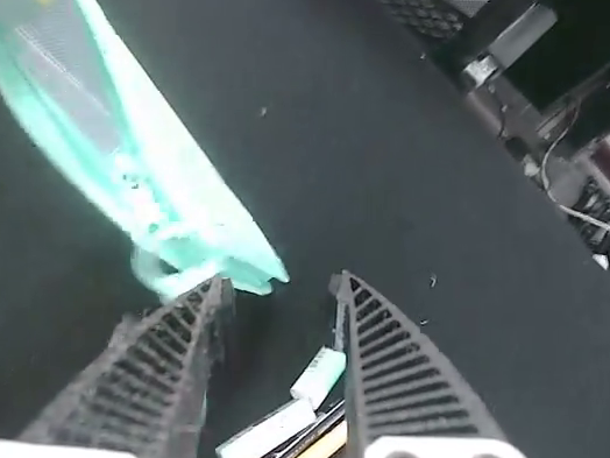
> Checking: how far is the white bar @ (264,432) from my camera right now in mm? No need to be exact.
319
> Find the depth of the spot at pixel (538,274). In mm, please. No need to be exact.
448
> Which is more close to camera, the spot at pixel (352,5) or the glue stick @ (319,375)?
glue stick @ (319,375)
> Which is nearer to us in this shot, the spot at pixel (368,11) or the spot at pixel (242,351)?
spot at pixel (242,351)
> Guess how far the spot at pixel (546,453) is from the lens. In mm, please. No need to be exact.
390
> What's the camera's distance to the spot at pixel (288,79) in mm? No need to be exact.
427
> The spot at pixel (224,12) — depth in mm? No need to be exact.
428
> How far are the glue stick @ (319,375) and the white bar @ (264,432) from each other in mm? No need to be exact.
51
